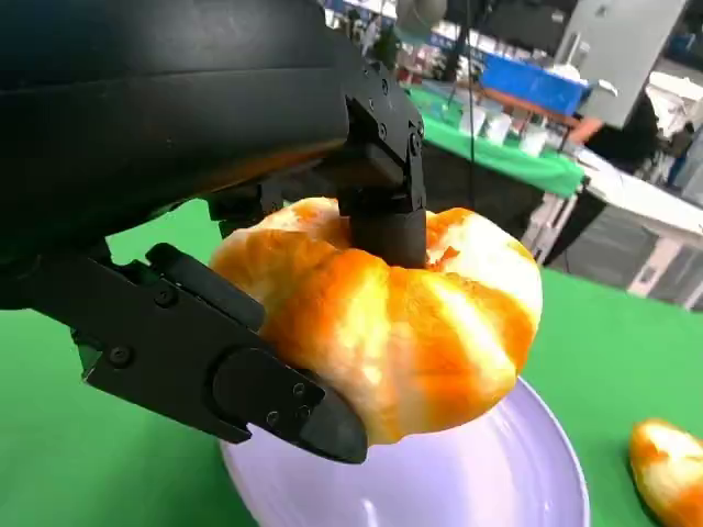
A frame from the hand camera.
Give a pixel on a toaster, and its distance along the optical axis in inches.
not visible
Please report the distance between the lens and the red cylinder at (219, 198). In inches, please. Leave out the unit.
red cylinder not found
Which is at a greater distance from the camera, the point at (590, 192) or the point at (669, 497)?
point at (590, 192)
